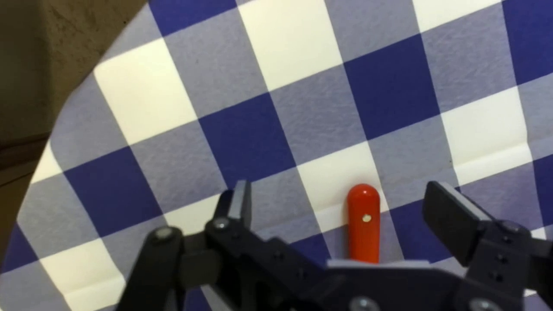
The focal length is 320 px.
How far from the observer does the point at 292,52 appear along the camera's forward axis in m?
0.164

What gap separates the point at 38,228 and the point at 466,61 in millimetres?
260

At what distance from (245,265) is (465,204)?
98 millimetres

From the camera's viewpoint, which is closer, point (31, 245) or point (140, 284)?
point (140, 284)

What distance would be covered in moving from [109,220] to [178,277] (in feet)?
0.401

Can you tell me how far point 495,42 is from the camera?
16.3 cm

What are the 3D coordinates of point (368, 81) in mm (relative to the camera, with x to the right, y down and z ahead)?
(49, -39, 167)

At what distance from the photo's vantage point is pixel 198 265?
109mm

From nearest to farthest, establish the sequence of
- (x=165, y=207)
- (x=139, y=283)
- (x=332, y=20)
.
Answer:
1. (x=139, y=283)
2. (x=332, y=20)
3. (x=165, y=207)

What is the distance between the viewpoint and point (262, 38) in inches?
6.40

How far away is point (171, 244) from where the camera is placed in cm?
9.9

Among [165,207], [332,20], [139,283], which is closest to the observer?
[139,283]

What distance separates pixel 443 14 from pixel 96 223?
223 millimetres

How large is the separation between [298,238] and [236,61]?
0.107m

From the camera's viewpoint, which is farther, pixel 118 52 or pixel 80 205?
pixel 80 205

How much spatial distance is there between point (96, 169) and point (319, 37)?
143 mm

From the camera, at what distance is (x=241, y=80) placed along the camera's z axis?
6.60 inches

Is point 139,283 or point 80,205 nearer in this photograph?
point 139,283

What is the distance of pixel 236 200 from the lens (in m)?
0.133

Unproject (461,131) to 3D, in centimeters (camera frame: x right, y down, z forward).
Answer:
(10.1, -1.3, 17.4)

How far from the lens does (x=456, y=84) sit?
0.168 m

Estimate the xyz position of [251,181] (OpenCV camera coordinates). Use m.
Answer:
(-0.014, 0.015, 0.181)

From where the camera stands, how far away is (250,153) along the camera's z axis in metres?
0.177
